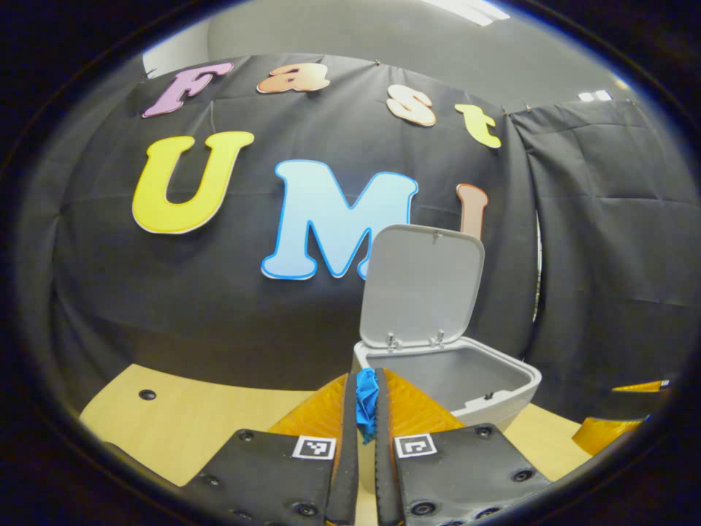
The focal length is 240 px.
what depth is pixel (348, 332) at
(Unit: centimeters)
Approximately 58.4 centimeters

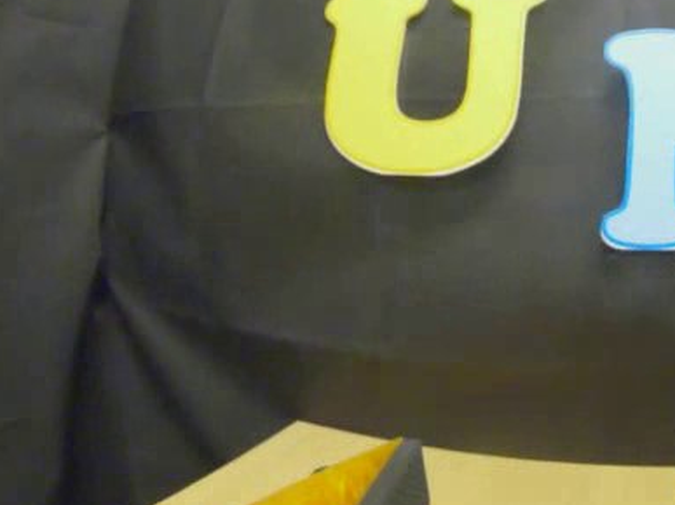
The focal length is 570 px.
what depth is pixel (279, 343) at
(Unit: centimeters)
Approximately 92.5 centimeters

